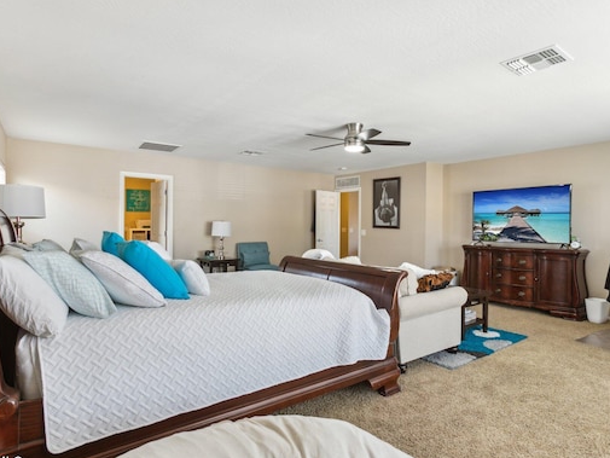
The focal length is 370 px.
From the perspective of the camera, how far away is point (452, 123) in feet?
13.5

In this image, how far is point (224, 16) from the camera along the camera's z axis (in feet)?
6.94

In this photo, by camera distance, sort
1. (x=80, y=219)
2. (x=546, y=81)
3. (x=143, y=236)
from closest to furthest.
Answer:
(x=546, y=81) → (x=80, y=219) → (x=143, y=236)

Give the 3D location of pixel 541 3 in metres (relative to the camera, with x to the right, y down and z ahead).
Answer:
(1.24, -1.18, 1.87)

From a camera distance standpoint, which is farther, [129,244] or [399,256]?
[399,256]

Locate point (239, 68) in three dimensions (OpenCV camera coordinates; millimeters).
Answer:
(-484, -1207, 2806)

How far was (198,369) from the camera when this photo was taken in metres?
1.79

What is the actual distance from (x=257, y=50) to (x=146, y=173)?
4368 millimetres

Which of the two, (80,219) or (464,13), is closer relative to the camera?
(464,13)

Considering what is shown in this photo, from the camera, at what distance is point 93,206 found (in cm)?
582

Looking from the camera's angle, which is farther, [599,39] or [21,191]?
[21,191]

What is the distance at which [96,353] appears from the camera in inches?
62.0

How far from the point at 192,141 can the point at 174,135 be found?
370 millimetres

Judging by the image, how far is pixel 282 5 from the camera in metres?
2.00

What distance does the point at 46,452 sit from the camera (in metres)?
1.48

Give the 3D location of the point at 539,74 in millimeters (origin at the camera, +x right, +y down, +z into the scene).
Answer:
(1789, -1178, 2735)

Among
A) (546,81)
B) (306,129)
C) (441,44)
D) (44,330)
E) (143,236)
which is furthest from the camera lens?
(143,236)

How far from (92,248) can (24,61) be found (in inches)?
61.1

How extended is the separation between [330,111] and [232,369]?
2737 mm

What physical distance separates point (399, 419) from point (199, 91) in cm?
300

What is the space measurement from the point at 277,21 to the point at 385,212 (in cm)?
550

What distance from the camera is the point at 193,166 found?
664 cm

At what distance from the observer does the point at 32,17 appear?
7.16ft
